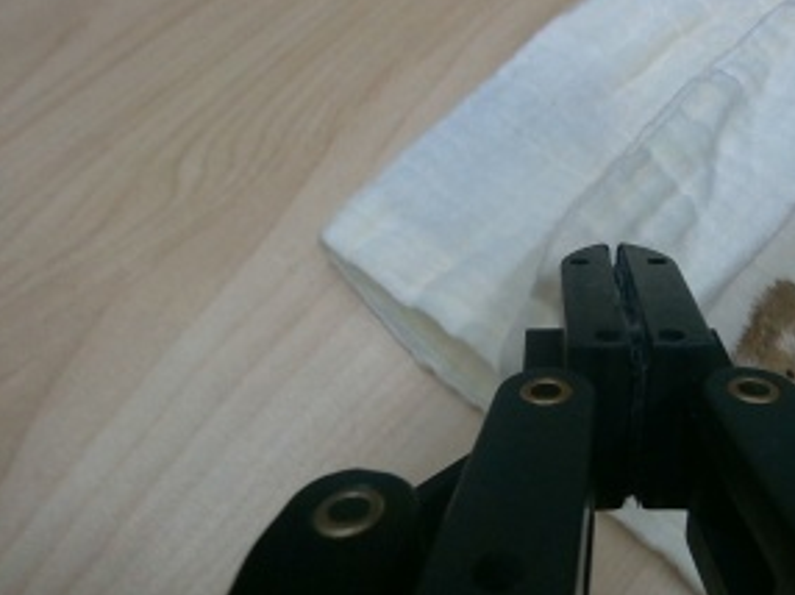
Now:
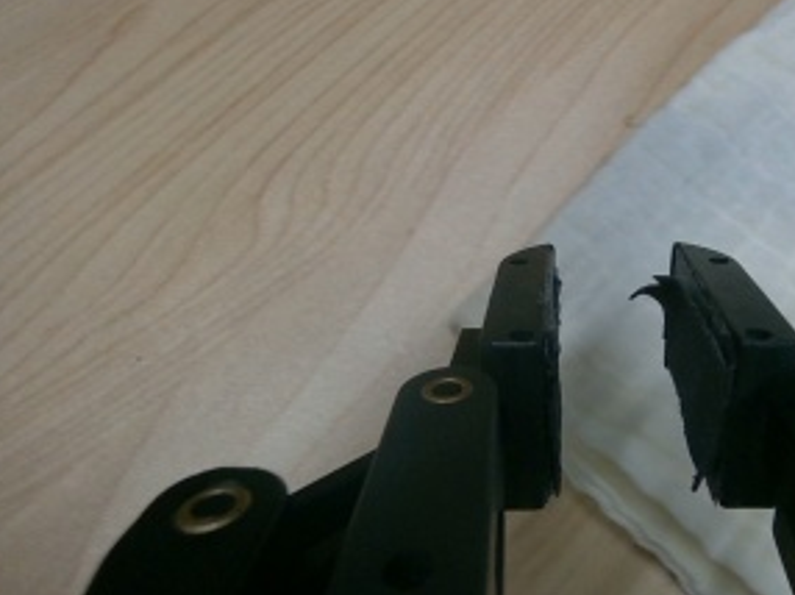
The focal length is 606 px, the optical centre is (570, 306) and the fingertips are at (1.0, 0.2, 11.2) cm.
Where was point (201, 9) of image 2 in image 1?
[134, 20]
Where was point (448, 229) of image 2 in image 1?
[331, 182]
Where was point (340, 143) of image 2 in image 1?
[246, 119]
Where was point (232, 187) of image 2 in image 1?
[155, 156]
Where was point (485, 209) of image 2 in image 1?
[360, 164]
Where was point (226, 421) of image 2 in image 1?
[145, 334]
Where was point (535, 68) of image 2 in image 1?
[408, 56]
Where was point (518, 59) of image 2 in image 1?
[393, 50]
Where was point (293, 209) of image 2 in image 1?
[206, 170]
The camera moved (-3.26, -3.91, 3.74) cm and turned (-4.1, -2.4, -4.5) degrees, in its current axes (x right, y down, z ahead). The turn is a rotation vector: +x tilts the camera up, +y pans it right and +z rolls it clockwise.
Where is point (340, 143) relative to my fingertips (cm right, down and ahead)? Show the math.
Same point in image 1: (246, 119)
Lens distortion: small
Without the rotation = (246, 119) rotated by (4.1, 2.4, 4.5) degrees = (287, 51)
Parallax in y = 51 - 143 = -92 px
Pixels from centre = 51 - 306 = -255 px
Depth = (focal length * move down - pixels from centre * move ahead) / parallax = (606 * (-3.91) - (-255) * 3.74) / (-92) = (-2369.46 - (-953.7)) / (-92) = -1415.76 / (-92) = 15.4 cm
Right of the camera = (x - centre x) * depth / focal length = (340 - 570) * 15.4 / 606 = -5.8 cm
Down from the camera = (y - centre y) * depth / focal length = (143 - 306) * 15.4 / 606 = -4.1 cm
From the fingertips = (right, down, depth) - fingertips = (-5.8, -4.1, 15.4) - (1.0, 0.2, 11.2) = (-6.8, -4.3, 4.2) cm
Would closing now pinch that exact spot? no
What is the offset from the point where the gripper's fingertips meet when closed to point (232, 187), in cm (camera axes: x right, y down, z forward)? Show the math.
Same point in image 1: (155, 156)
Lens distortion: small
Without the rotation = (155, 156) rotated by (4.1, 2.4, 4.5) degrees = (197, 83)
Parallax in y = 83 - 187 = -104 px
Pixels from centre = 83 - 306 = -223 px
Depth = (focal length * move down - pixels from centre * move ahead) / parallax = (606 * (-3.91) - (-223) * 3.74) / (-104) = (-2369.46 - (-834.02)) / (-104) = -1535.44 / (-104) = 14.8 cm
Right of the camera = (x - centre x) * depth / focal length = (232 - 570) * 14.8 / 606 = -8.3 cm
Down from the camera = (y - centre y) * depth / focal length = (187 - 306) * 14.8 / 606 = -2.9 cm
From the fingertips = (right, down, depth) - fingertips = (-8.3, -2.9, 14.8) - (1.0, 0.2, 11.2) = (-9.3, -3.1, 3.6) cm
Would closing now pinch that exact spot? no
